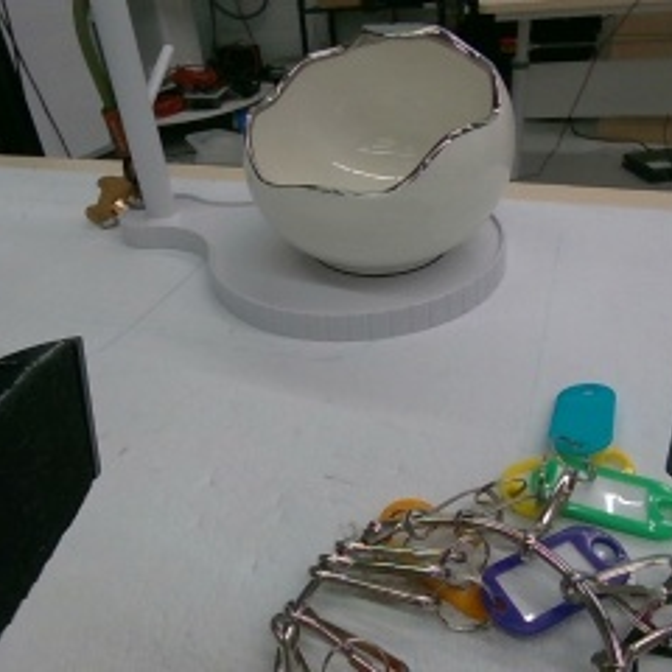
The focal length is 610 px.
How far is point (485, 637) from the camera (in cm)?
16.9
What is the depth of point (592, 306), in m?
0.296
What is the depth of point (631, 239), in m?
0.347
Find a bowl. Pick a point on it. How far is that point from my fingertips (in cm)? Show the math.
Where the fingertips would meet: pixel (364, 370), depth ≈ 11.2 cm
Bowl: pixel (379, 133), depth ≈ 34.6 cm
Ahead = object depth − fingertip depth = 34.6 − 11.2 = 23.4 cm
Right of the fingertips ≈ 2.7 cm
Down from the fingertips ≈ -12.1 cm
Straight-line distance = √(ahead² + right² + down²) = √(23.4² + 2.7² + (-12.1)²) = 26.5 cm
